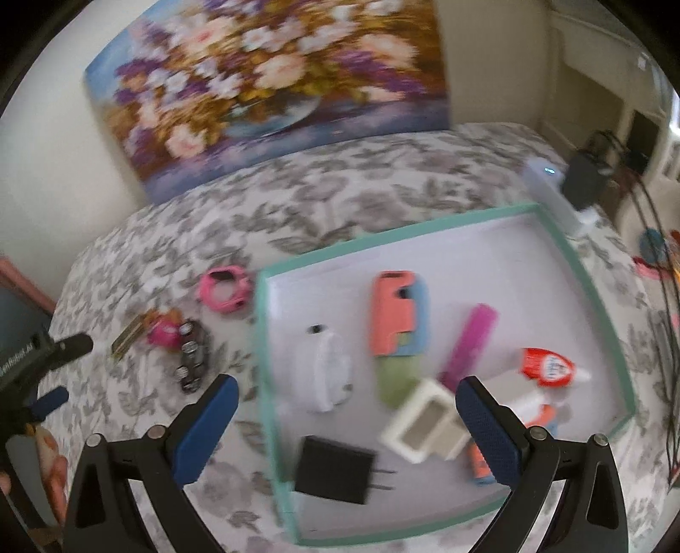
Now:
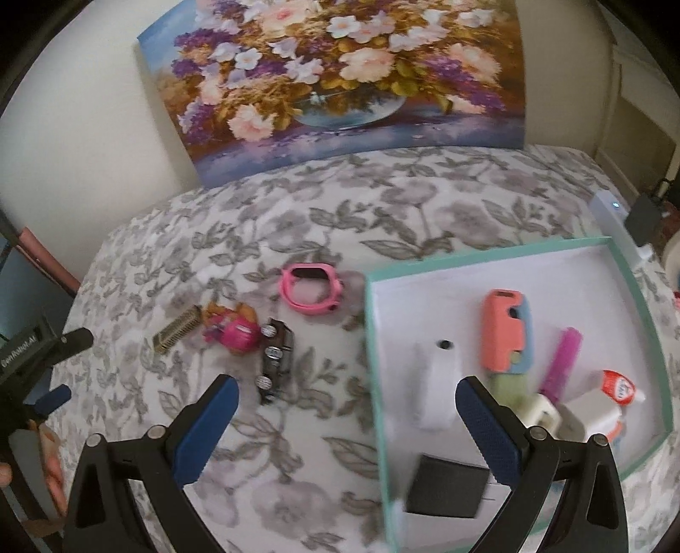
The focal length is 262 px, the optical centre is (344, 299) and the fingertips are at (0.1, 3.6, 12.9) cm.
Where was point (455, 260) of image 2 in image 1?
[345, 248]
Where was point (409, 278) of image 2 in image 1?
[303, 270]
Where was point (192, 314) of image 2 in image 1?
[138, 322]
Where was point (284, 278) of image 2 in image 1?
[203, 282]
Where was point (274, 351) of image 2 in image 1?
[189, 346]
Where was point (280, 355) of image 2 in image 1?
[193, 349]
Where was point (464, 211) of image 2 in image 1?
[370, 199]
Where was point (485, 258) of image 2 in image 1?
[380, 242]
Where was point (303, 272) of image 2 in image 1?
[219, 275]
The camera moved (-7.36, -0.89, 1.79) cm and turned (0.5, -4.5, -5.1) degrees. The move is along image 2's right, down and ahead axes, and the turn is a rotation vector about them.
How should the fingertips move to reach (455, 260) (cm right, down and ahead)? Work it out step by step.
Same point in image 1: (345, 248)
Lens distortion: too large to triangulate
Estimated depth ≈ 20.6 cm
Right of the camera ≈ 9.4 cm
Down from the camera ≈ -3.3 cm
From the fingertips = (right, down, depth) - fingertips = (9.4, -3.3, 20.6) - (0.1, 3.6, 12.9) = (9.3, -6.9, 7.7) cm
If I closed now, would that point be between the fingertips? no
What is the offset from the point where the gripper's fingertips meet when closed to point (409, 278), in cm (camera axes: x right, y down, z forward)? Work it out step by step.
Same point in image 1: (303, 270)
Lens distortion: small
Corrected for the turn = (303, 270) rotated by (-0.5, 4.5, 5.1) degrees = (326, 270)
Shift in x = 326 - 409 = -83 px
Pixels from centre = 326 - 344 = -18 px
Depth = (focal length · move right - pixels from centre · move ahead) / shift = (262 · (-7.36) - (-18) · 1.79) / (-83) = (-1928.32 - (-32.22)) / (-83) = -1896.1 / (-83) = 22.8 cm
Right of the camera = (x - centre x) · depth / focal length = (409 - 344) · 22.8 / 262 = 5.7 cm
Down from the camera = (y - centre y) · depth / focal length = (278 - 299) · 22.8 / 262 = -1.8 cm
From the fingertips = (right, down, depth) - fingertips = (5.7, -1.8, 22.8) - (0.1, 3.6, 12.9) = (5.6, -5.4, 9.9) cm
If I closed now, would that point be between the fingertips? no
